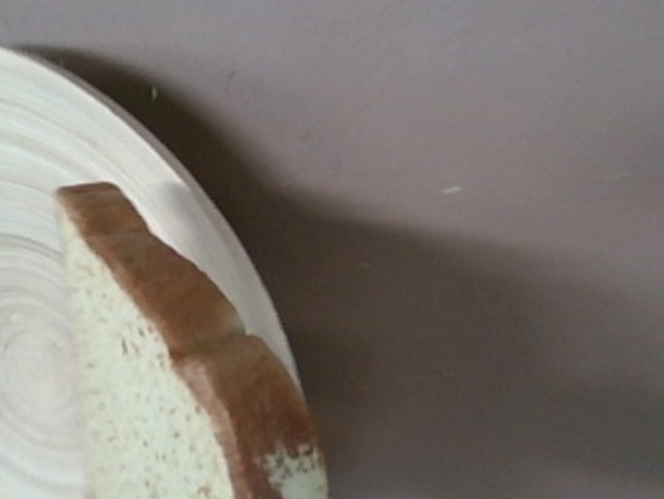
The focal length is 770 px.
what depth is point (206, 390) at approx. 136 millimetres
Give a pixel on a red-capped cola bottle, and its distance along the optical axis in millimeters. I can't answer that: there isn't a red-capped cola bottle in the photo.
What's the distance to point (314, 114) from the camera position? approx. 268 millimetres
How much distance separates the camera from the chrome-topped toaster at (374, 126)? I don't see any chrome-topped toaster in this image.
